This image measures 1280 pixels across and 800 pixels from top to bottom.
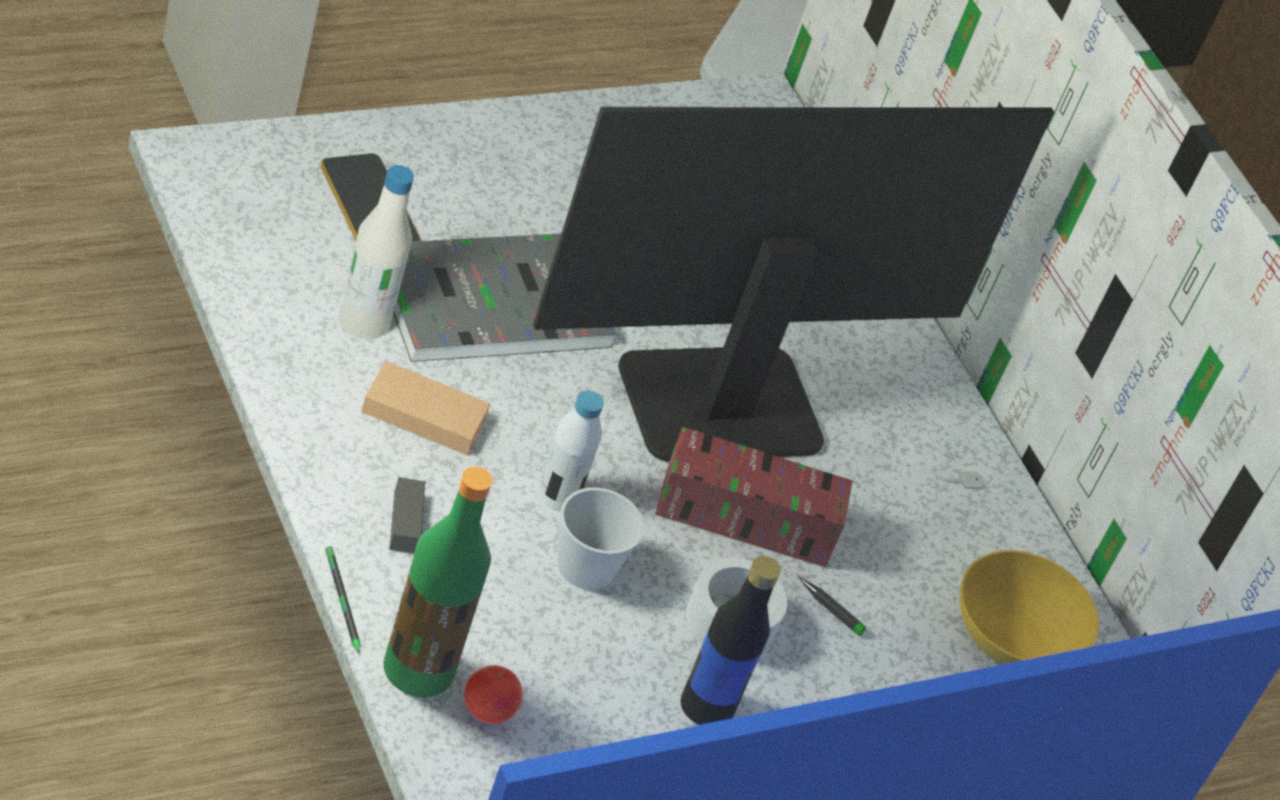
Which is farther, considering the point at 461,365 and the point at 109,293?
the point at 109,293

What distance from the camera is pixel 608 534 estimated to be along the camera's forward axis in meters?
3.12

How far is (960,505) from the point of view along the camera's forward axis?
3.32 m

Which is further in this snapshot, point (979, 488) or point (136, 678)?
point (136, 678)

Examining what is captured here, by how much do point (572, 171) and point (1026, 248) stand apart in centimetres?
58.6

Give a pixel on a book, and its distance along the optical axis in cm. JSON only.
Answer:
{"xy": [482, 300], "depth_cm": 332.1}

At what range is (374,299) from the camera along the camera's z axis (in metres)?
3.22

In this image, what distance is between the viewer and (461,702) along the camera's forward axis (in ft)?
9.66

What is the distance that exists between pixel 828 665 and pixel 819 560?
141mm

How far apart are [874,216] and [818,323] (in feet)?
1.12

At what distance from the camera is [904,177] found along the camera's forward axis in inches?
122.55

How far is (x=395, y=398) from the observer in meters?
3.17

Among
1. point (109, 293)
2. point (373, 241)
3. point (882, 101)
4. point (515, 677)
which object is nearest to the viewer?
point (515, 677)

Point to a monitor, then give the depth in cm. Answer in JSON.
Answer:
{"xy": [775, 244], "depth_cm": 312.1}

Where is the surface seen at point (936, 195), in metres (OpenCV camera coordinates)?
(0.327, -0.225, 3.149)

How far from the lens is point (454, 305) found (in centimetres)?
330.5

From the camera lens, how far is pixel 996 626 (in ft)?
10.48

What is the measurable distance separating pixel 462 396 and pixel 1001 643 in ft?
2.17

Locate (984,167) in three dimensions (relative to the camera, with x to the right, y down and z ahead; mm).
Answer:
(378, -255, 3136)
